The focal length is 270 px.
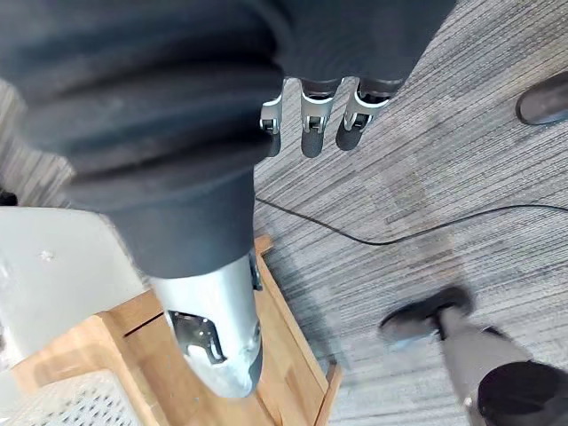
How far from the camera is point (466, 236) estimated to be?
54.7 cm

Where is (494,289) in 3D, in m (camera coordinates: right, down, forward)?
(0.448, 0.138, 0.543)

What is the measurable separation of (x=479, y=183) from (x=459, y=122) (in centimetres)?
12.6

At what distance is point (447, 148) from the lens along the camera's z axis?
53.3 cm

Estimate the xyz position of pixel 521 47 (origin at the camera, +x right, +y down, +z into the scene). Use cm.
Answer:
(43.2, -30.8, 45.6)

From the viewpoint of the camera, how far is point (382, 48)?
0.07 metres

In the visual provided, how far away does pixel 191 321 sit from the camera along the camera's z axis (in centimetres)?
6.1

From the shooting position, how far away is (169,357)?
357 millimetres

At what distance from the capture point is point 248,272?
66 millimetres

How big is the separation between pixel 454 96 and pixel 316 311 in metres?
0.57

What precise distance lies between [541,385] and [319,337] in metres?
0.52

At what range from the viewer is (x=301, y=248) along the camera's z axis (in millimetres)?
693

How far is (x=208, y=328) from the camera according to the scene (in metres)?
0.06

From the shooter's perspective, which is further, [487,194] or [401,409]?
[401,409]

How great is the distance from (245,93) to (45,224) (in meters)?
1.08

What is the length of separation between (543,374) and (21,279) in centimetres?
104.7

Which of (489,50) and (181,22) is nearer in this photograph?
(181,22)

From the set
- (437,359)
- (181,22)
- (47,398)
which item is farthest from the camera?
(437,359)

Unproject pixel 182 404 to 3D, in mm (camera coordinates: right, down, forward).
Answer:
(-120, 233, 340)

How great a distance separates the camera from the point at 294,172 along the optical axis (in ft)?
2.17

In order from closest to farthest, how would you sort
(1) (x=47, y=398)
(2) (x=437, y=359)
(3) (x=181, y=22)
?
(3) (x=181, y=22) < (1) (x=47, y=398) < (2) (x=437, y=359)

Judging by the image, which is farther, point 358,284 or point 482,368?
point 358,284

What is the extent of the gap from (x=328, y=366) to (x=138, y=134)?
81.8 cm
